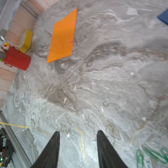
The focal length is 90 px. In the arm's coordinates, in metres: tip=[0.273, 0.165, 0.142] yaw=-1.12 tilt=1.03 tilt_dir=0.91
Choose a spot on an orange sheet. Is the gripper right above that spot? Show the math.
Orange sheet: pixel (62, 36)
Spot straight below the gripper: (117, 131)
Gap right in the image ≈ -0.183 m
Gap up in the image ≈ 0.355 m
Image right, in the arm's axes = (cos(yaw), sin(yaw)) = (cos(-1.12), sin(-1.12)) = (0.436, -0.900)
Image up, in the arm's axes = (-sin(yaw), cos(yaw)) = (0.900, 0.436)
Move = gap right × image right + gap up × image up = -0.183 × (0.436, -0.900) + 0.355 × (0.900, 0.436) = (0.240, 0.319) m
Goal = tip + move = (0.273, 0.165) + (0.240, 0.319) = (0.513, 0.484) m
Length of the move = √(0.240² + 0.319²) = 0.399 m
Lined up (within 0.02 m)? 0.399 ≥ 0.02, so no
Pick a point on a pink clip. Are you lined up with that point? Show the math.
Pink clip: pixel (73, 41)
Spot straight below the gripper: (117, 131)
Gap right in the image ≈ -0.116 m
Gap up in the image ≈ 0.288 m
Image right, in the arm's axes = (cos(yaw), sin(yaw)) = (cos(-1.12), sin(-1.12)) = (0.436, -0.900)
Image up, in the arm's axes = (-sin(yaw), cos(yaw)) = (0.900, 0.436)
Move = gap right × image right + gap up × image up = -0.116 × (0.436, -0.900) + 0.288 × (0.900, 0.436) = (0.209, 0.230) m
Goal = tip + move = (0.273, 0.165) + (0.209, 0.230) = (0.482, 0.395) m
Length of the move = √(0.209² + 0.230²) = 0.311 m
Lined up (within 0.02 m)? 0.311 ≥ 0.02, so no
